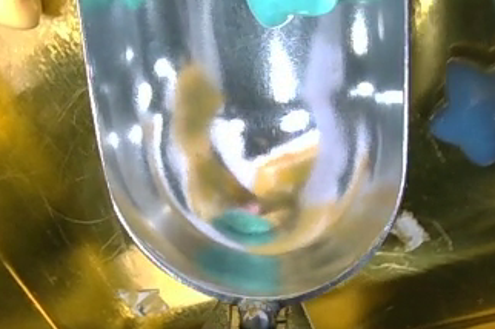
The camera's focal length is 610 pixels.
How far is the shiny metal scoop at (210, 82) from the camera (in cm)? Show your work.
Real span ≈ 6.3 cm
Opposite edges: (89, 82), (406, 82)
Span in the image = 406 - 89 = 317 px
Distance = focal length · real span / span in the image = 610 · 6.3 / 317 = 12.1 cm
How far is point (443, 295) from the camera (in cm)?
16.3
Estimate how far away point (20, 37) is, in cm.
15.5
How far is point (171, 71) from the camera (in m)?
0.124
